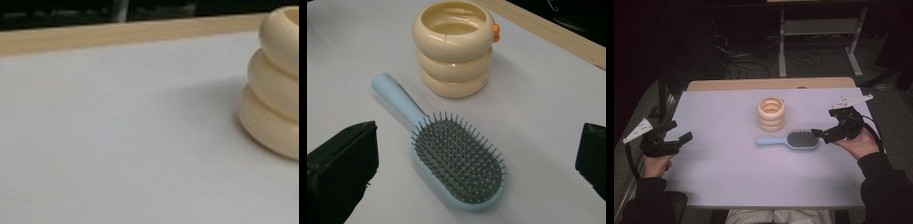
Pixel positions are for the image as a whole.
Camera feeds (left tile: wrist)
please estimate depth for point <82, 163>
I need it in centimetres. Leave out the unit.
31.3

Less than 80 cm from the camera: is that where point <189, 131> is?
Yes.

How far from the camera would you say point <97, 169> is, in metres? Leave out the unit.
0.310

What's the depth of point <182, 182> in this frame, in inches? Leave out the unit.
12.4

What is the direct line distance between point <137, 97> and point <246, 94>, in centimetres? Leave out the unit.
9.3

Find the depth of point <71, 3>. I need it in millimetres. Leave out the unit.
2206

